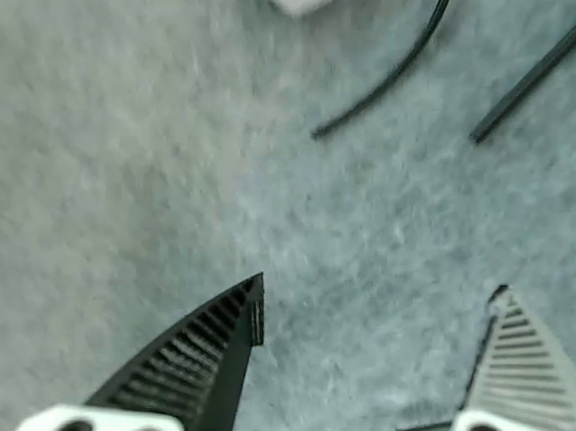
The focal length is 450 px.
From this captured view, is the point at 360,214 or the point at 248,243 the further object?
the point at 248,243

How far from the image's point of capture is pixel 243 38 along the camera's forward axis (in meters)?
0.197

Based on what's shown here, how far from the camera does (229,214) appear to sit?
202mm

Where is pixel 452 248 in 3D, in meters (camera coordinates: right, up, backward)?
(0.059, -0.012, -0.162)

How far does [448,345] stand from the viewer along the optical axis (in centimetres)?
16.4

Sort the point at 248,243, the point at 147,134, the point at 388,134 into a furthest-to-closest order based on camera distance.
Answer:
the point at 147,134, the point at 248,243, the point at 388,134

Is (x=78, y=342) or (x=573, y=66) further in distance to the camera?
(x=78, y=342)

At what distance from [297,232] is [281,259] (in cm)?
1.4

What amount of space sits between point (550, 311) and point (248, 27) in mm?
160

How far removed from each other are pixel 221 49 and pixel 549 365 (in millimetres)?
174

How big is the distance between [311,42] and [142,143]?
0.097 meters

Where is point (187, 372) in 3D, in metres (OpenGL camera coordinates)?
(-0.020, -0.031, -0.089)

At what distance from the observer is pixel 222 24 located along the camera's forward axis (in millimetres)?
201

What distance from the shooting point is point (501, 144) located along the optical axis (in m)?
0.154

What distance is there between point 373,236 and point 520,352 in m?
0.085

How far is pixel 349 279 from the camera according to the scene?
7.05 inches

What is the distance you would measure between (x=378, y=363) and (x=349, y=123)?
0.095 metres

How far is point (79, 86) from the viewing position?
0.791ft

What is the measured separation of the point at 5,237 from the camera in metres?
0.273

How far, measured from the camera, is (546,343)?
0.309 ft

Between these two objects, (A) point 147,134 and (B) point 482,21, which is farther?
(A) point 147,134

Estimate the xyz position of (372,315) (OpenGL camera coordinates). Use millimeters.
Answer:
(33, -39, -175)

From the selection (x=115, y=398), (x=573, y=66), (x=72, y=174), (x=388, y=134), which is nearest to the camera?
(x=115, y=398)
